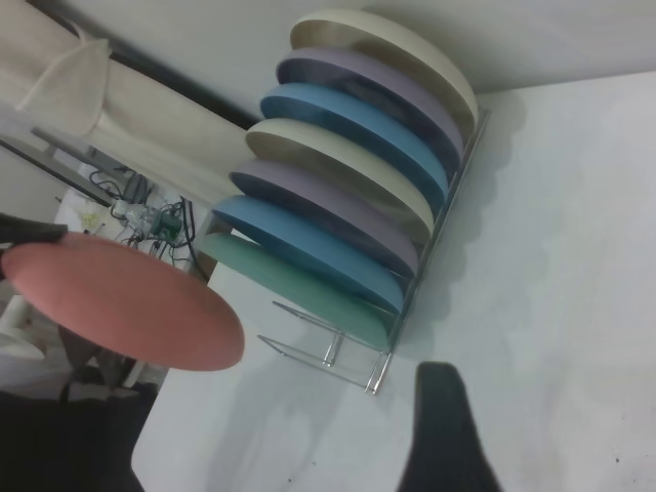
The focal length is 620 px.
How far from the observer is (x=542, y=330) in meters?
0.475

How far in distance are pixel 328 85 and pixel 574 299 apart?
0.847ft

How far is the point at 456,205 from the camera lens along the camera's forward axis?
613 millimetres

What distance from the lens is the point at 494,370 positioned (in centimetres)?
49.4

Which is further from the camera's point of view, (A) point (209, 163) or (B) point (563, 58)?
(A) point (209, 163)

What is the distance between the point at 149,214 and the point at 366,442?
1.289 metres

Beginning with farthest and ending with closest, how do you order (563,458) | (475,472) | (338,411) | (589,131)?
(338,411)
(589,131)
(563,458)
(475,472)

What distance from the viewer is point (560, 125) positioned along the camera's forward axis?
55.0 cm

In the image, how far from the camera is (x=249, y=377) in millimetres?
792

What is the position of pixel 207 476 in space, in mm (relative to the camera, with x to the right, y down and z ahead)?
(-141, 277, 773)

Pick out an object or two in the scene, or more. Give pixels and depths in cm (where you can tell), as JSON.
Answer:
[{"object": "rack", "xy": [338, 353], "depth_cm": 66.7}, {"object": "pink plate", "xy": [124, 301]}]

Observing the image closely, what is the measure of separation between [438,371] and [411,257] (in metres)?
0.413

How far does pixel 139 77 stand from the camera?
0.962m

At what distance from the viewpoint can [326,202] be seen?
0.467m

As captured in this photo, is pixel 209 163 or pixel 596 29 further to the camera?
pixel 209 163

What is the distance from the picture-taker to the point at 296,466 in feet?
2.104

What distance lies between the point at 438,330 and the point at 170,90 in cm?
62.6

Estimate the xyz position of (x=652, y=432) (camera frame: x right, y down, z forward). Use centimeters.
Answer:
(20.1, 11.0, 38.2)
